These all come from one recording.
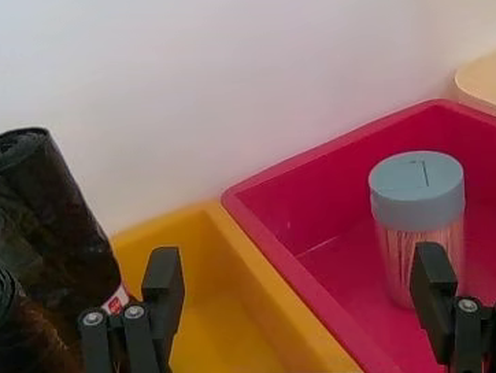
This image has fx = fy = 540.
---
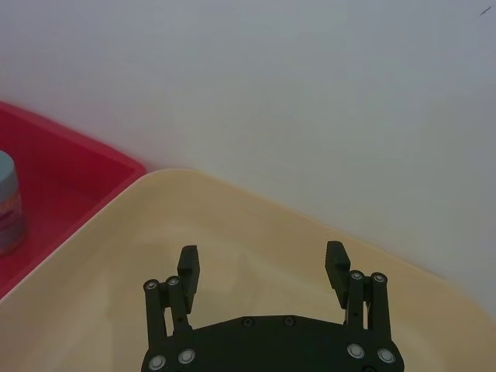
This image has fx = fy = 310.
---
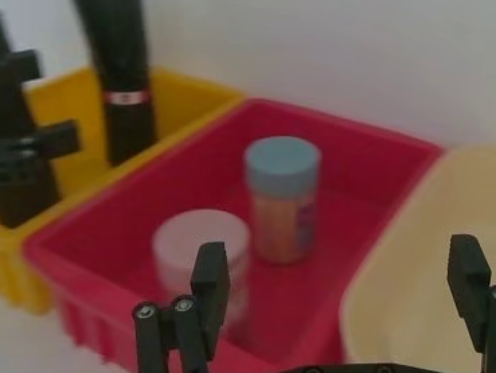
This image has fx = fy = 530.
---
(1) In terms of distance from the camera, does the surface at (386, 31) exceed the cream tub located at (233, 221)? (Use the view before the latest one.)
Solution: Nope.
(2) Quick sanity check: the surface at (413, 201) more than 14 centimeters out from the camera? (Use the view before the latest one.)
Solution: Yep.
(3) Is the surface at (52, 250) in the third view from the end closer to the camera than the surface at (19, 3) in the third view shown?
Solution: Yep.
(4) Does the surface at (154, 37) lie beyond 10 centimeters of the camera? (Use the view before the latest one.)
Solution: Yep.
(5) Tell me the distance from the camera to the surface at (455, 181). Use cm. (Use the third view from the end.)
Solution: ~30.8 centimeters.
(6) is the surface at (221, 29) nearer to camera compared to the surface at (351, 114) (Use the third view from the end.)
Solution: Yep.
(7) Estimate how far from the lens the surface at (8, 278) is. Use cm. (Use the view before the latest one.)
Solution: ~23.7 centimeters.
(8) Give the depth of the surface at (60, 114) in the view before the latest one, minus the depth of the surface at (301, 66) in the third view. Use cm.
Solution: -12.8 centimeters.
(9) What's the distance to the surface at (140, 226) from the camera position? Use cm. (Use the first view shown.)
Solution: ~35.7 centimeters.
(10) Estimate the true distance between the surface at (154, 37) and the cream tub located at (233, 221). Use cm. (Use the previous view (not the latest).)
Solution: ~17.7 centimeters.
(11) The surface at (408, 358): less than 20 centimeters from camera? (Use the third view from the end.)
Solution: Nope.
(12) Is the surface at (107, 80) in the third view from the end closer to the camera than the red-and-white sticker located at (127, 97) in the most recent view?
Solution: Yep.
